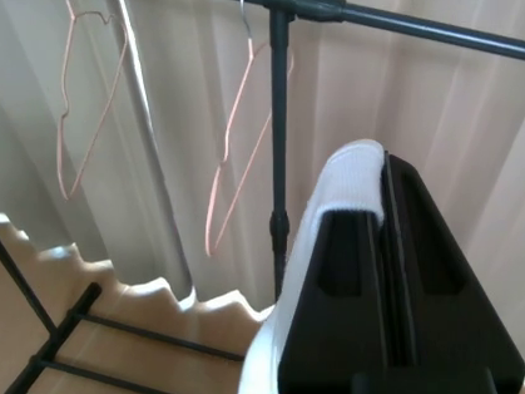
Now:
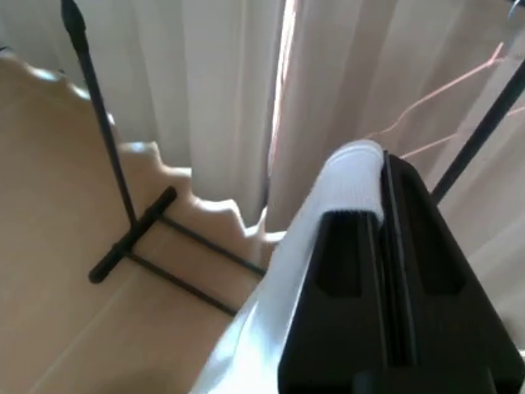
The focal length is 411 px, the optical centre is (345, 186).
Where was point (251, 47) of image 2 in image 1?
[120, 120]
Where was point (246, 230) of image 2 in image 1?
[181, 305]
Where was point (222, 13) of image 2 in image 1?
[83, 95]
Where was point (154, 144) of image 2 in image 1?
[74, 245]
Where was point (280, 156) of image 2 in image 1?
[182, 220]
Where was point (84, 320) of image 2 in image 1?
out of view
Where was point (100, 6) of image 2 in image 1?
out of view
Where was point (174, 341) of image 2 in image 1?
out of view
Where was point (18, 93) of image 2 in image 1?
out of view
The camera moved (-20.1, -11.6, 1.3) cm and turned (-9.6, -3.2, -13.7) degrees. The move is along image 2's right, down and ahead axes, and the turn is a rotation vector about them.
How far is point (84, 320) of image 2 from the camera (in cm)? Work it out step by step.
In image 1: out of view, so can't triangulate
Depth by eye ≈ 122.8 cm
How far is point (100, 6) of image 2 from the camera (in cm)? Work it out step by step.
In image 1: out of view, so can't triangulate
Depth by eye ≈ 108.0 cm
